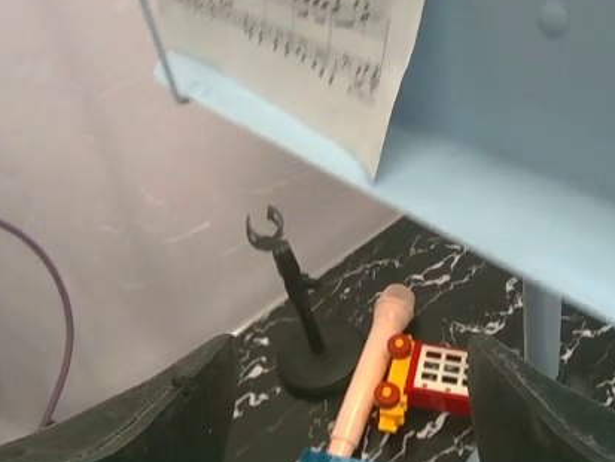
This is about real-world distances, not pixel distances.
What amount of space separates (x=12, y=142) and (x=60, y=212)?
8.7 cm

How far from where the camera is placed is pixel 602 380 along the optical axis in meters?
0.592

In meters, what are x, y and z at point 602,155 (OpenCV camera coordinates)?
(0.082, -0.021, 0.157)

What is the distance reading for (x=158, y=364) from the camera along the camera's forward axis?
81.1 centimetres

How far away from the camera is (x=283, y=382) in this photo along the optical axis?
27.87 inches

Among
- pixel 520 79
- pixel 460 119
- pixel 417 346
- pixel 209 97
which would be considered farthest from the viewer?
pixel 417 346

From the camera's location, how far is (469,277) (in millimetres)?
758

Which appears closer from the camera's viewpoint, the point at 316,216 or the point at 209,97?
the point at 209,97

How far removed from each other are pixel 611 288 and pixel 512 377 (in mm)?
52

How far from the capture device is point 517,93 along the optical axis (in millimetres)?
171

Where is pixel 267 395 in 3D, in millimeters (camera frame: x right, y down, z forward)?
(-48, 199, 701)

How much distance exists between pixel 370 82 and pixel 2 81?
0.494 metres

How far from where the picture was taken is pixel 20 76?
23.03 inches

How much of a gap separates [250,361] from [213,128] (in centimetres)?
29.2

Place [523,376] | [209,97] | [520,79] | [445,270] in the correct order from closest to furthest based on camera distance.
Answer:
1. [523,376]
2. [520,79]
3. [209,97]
4. [445,270]

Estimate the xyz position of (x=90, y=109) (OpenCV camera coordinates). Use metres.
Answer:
(-0.223, -0.124, 0.631)

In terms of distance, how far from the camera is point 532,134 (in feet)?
0.569

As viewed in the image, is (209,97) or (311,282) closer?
(209,97)

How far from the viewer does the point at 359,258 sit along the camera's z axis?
0.844 meters

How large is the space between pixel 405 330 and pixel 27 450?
67.0cm

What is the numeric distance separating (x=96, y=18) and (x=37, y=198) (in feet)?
0.631

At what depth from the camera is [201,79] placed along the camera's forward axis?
300mm
